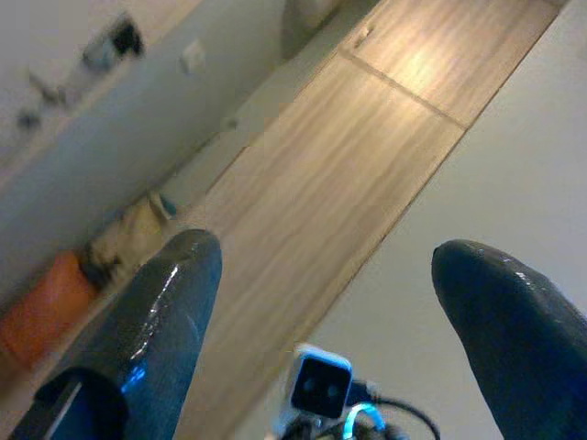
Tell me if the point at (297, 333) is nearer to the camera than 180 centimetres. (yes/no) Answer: yes
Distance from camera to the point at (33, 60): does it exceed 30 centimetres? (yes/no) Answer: yes
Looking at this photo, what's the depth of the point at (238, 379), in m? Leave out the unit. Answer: 0.944
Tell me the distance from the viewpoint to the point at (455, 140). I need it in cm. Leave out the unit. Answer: 100.1
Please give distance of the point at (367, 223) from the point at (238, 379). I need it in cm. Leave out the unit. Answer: 52.4
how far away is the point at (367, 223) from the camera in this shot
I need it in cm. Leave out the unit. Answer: 99.2
